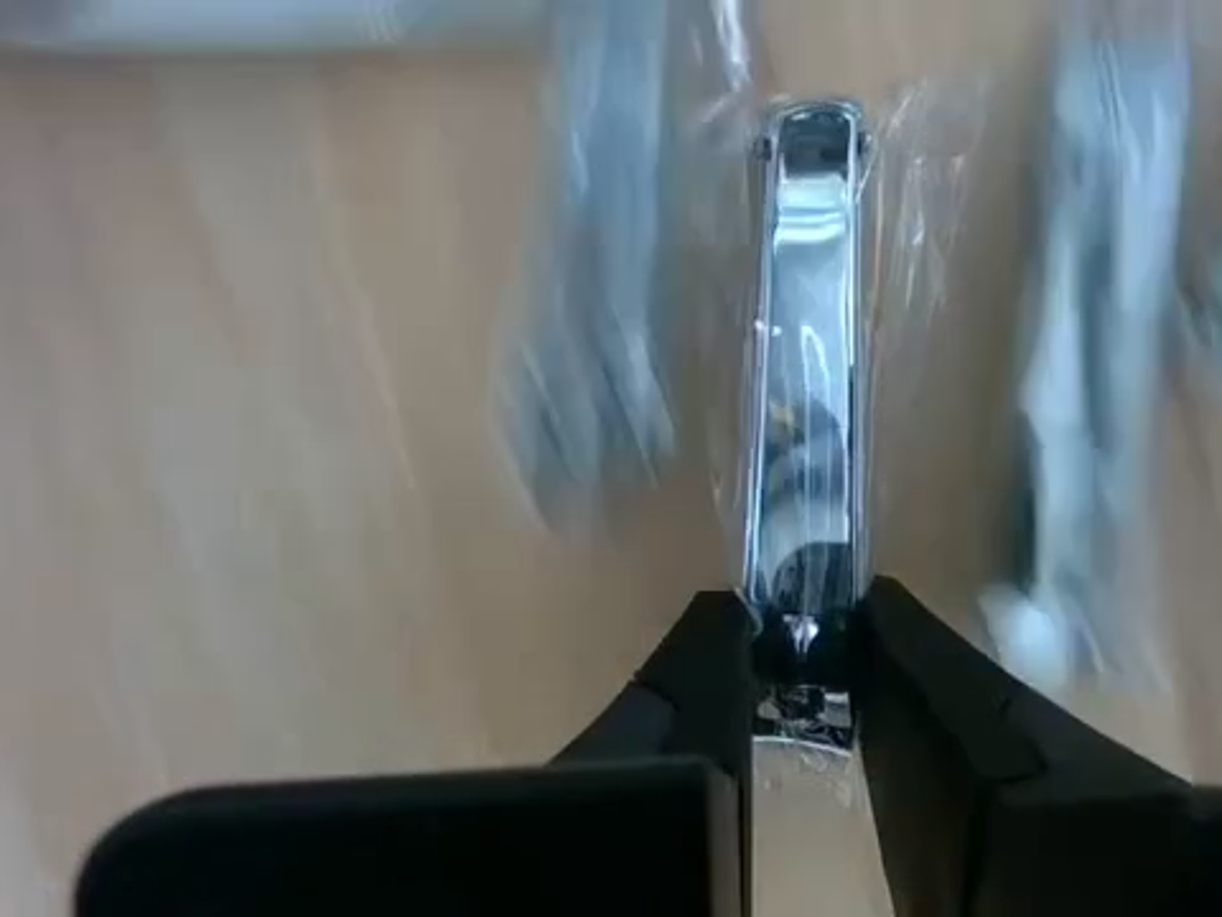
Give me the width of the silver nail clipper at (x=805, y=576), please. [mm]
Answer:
roughly 14 millimeters
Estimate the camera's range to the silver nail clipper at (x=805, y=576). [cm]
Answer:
I'd estimate 10 centimeters.
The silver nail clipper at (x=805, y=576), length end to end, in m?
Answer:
Approximately 0.08 meters.
